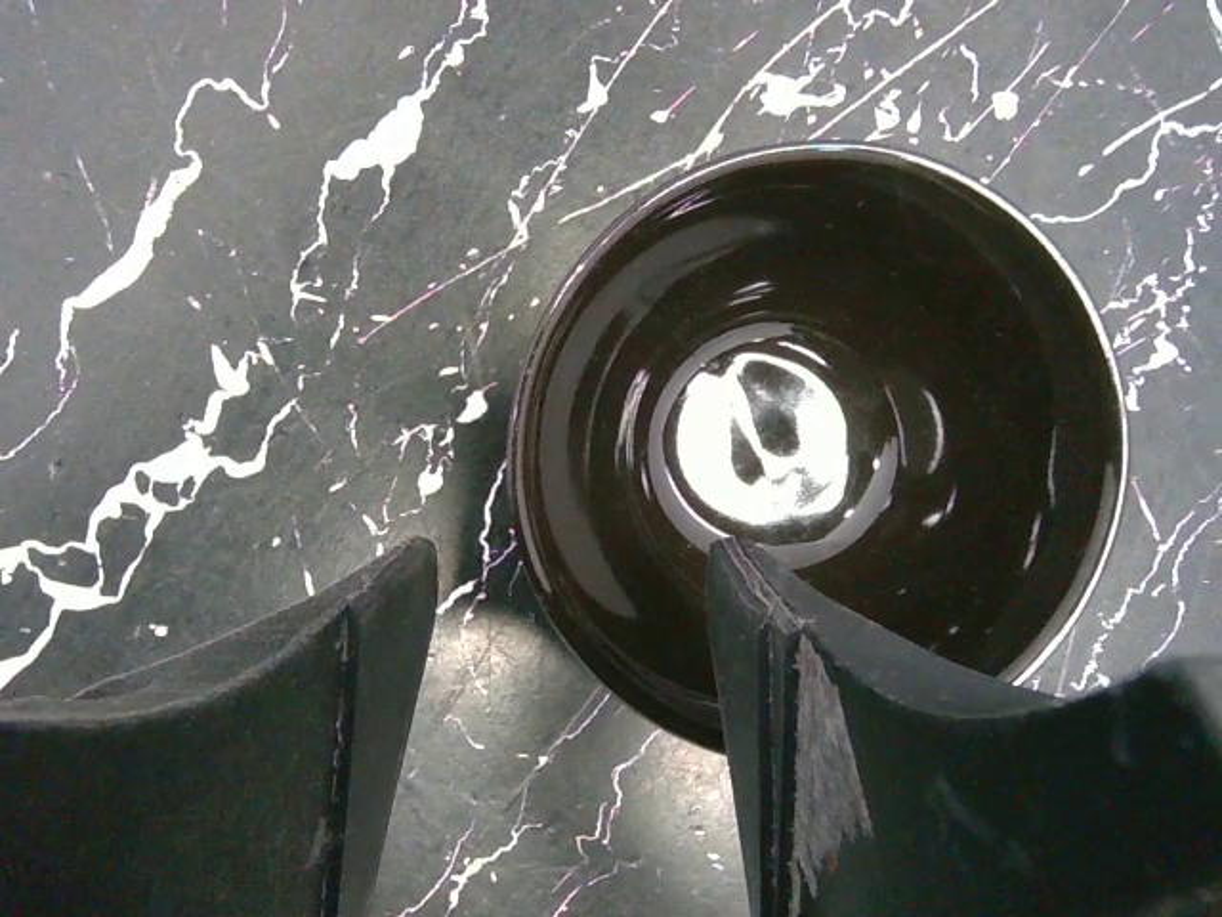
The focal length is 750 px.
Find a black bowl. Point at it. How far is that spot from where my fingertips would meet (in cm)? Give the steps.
Where the fingertips would meet: pixel (571, 550), depth ≈ 14.9 cm
Black bowl: pixel (825, 354), depth ≈ 17.5 cm
Forward = object depth - fingertip depth = 17.5 - 14.9 = 2.6 cm
Right of the fingertips ≈ 5.8 cm
Down from the fingertips ≈ -4.3 cm
Distance = √(forward² + right² + down²) = √(2.6² + 5.8² + (-4.3)²) = 7.7 cm
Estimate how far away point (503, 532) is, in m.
0.19
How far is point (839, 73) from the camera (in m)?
0.18
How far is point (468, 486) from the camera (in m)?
0.19
